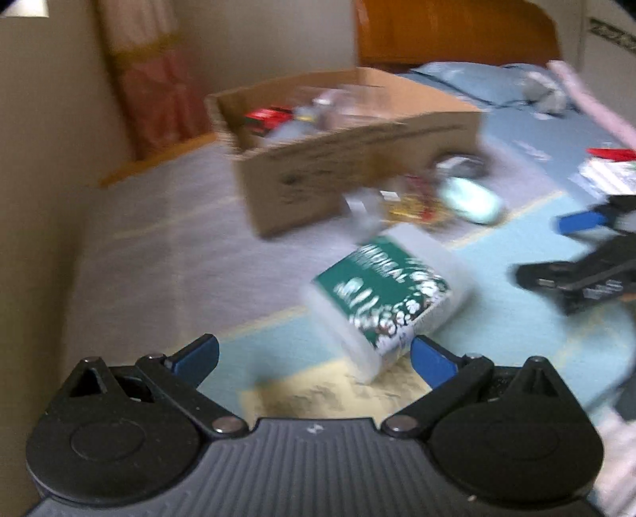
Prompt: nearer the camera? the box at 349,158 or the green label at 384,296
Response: the green label

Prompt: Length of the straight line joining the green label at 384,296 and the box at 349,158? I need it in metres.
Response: 0.122 metres

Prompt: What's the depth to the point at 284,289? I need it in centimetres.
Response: 20.7 centimetres

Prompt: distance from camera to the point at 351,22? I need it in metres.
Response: 0.958 metres

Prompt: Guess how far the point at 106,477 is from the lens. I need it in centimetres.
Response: 3.4 centimetres

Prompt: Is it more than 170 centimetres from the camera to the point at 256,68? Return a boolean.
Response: false

